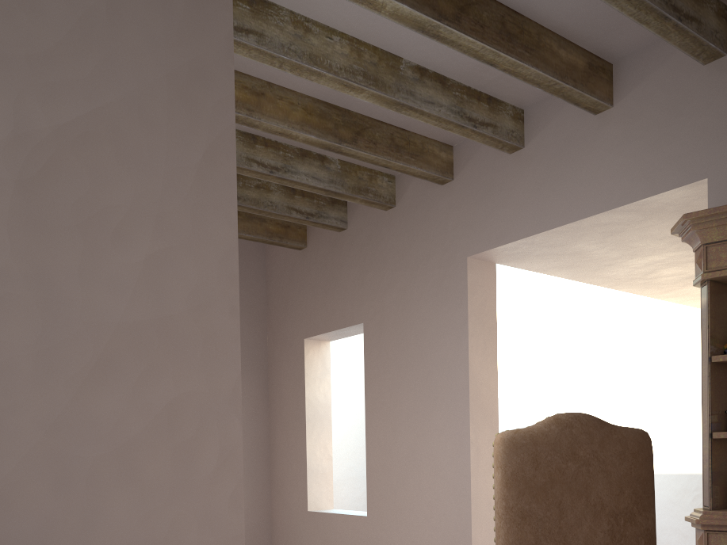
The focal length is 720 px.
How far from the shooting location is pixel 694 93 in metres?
3.27

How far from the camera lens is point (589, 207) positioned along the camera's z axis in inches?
142

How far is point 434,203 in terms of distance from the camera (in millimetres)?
4545

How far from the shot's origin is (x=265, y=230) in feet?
18.1

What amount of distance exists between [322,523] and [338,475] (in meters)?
3.73

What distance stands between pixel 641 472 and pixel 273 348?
166 inches

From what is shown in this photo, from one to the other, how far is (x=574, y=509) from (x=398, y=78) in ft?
7.29

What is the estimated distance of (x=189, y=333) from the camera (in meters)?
0.80

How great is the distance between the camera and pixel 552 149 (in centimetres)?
386

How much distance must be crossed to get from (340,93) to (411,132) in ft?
1.81

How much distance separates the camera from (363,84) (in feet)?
11.2

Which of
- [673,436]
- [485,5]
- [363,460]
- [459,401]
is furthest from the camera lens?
[363,460]

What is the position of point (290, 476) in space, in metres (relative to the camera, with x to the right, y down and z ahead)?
(-0.59, 1.57, 5.51)

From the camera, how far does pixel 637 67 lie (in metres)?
3.53

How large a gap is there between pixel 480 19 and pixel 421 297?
1.77 m

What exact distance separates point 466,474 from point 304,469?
178cm

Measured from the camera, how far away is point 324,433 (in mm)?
5491

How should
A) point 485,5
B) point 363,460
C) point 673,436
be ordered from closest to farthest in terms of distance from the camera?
point 485,5
point 673,436
point 363,460

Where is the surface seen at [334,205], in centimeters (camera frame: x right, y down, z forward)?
(-19, -44, 525)

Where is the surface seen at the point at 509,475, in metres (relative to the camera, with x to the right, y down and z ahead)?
(0.43, 0.59, 2.06)

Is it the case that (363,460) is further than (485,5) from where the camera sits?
Yes

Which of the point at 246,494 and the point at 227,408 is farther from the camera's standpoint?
the point at 246,494

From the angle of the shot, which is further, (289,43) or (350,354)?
(350,354)
